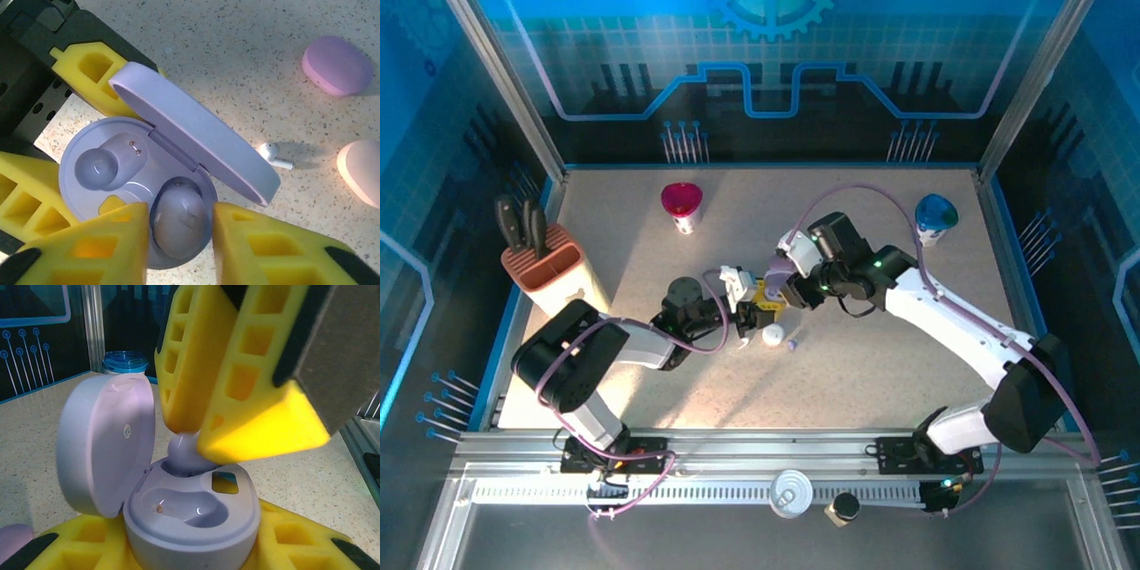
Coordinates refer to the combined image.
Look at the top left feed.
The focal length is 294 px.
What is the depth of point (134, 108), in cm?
10.3
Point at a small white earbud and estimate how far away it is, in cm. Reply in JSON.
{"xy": [274, 155], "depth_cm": 25.8}
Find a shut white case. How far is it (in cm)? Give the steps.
Position in the image: (377, 173)
Edges: (375, 141), (375, 206)
Size in the image = 206 - 141 = 65 px
True size ~ 5.1 cm
Distance from the camera = focal length * true size / size in the image = 294 * 5.1 / 65 = 23.1 cm
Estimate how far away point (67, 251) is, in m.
0.065
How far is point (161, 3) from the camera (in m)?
0.318
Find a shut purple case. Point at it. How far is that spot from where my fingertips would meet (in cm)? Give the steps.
Where the fingertips would meet: at (180, 217), depth ~ 9.3 cm
Shut purple case: at (338, 65), depth ~ 25.1 cm
Ahead = object depth - fingertip depth = 25.1 - 9.3 = 15.8 cm
Right of the fingertips ~ 13.9 cm
Down from the fingertips ~ -7.2 cm
Total distance = sqrt(ahead**2 + right**2 + down**2) = sqrt(15.8**2 + 13.9**2 + (-7.2)**2) = 22.2 cm
